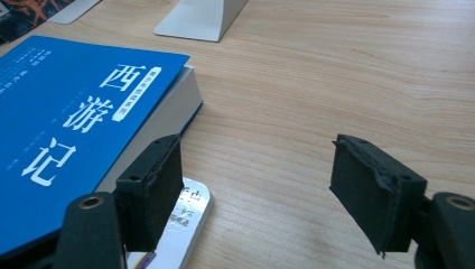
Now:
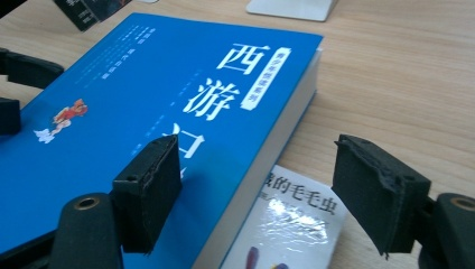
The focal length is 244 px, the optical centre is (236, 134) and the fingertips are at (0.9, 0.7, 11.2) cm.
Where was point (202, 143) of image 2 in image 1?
[74, 153]
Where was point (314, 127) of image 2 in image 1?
[198, 133]
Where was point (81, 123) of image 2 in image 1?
out of view
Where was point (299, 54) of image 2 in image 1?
[168, 72]
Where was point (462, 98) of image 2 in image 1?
[310, 101]
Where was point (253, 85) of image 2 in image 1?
[125, 100]
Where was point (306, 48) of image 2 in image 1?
[174, 67]
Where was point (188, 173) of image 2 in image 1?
[57, 179]
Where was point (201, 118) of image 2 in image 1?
[77, 131]
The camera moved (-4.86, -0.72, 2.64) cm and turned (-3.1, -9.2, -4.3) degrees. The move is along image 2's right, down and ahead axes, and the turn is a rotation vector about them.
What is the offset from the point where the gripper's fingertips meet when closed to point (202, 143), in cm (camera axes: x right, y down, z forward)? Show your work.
Same point in image 1: (74, 153)
Lens distortion: small
Without the rotation = (74, 153) rotated by (3.1, 9.2, 4.3) degrees = (125, 129)
Disparity in x = 125 - 202 = -77 px
Pixels from centre = 125 - 236 = -111 px
Depth = (focal length * move right - pixels from centre * move ahead) / disparity = (244 * (-4.86) - (-111) * 2.64) / (-77) = (-1185.84 - (-293.04)) / (-77) = -892.8 / (-77) = 11.6 cm
Right of the camera = (x - centre x) * depth / focal length = (202 - 236) * 11.6 / 244 = -1.6 cm
Down from the camera = (y - centre y) * depth / focal length = (143 - 134) * 11.6 / 244 = 0.4 cm
Offset = (right, down, depth) - fingertips = (-1.6, 0.4, 11.6) - (0.9, 0.7, 11.2) = (-2.5, -0.3, 0.4) cm
Between the fingers? maybe
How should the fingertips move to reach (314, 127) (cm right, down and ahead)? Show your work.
Same point in image 1: (198, 133)
Lens distortion: small
Without the rotation = (198, 133) rotated by (3.1, 9.2, 4.3) degrees = (238, 118)
Disparity in x = 238 - 314 = -76 px
Pixels from centre = 238 - 236 = 2 px
Depth = (focal length * move right - pixels from centre * move ahead) / disparity = (244 * (-4.86) - 2 * 2.64) / (-76) = (-1185.84 - 5.28) / (-76) = -1191.12 / (-76) = 15.7 cm
Right of the camera = (x - centre x) * depth / focal length = (314 - 236) * 15.7 / 244 = 5.0 cm
Down from the camera = (y - centre y) * depth / focal length = (127 - 134) * 15.7 / 244 = -0.5 cm
Offset = (right, down, depth) - fingertips = (5.0, -0.5, 15.7) - (0.9, 0.7, 11.2) = (4.1, -1.2, 4.5) cm
Between the fingers? no
